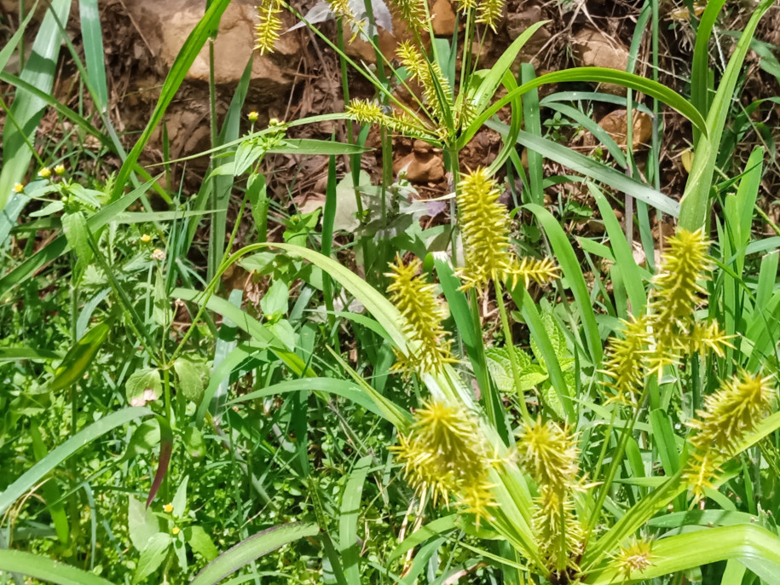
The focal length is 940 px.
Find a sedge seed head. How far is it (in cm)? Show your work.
Position in the image: (725, 425)
Edges: (689, 483), (757, 377)
Apparent span = √((757 - 689)² + (483 - 377)²) = 126 px
Real span ≈ 4.0 cm
Depth = focal length × real span / apparent span = 940 × 4.0 / 126 = 29.8 cm
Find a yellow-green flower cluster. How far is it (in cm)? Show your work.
Position in the image: (666, 321)
Edges: (623, 402), (707, 241)
Apparent span = √((707 - 623)² + (402 - 241)²) = 182 px
Real span ≈ 6.0 cm
Depth = focal length × real span / apparent span = 940 × 6.0 / 182 = 31.0 cm
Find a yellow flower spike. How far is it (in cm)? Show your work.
Position in the image: (447, 458)
Edges: (417, 410), (486, 518)
Apparent span = √((486 - 417)² + (518 - 410)²) = 128 px
Real span ≈ 4.1 cm
Depth = focal length × real span / apparent span = 940 × 4.1 / 128 = 30.1 cm
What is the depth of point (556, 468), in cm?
30.4
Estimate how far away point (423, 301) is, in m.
0.309
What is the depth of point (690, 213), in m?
0.395
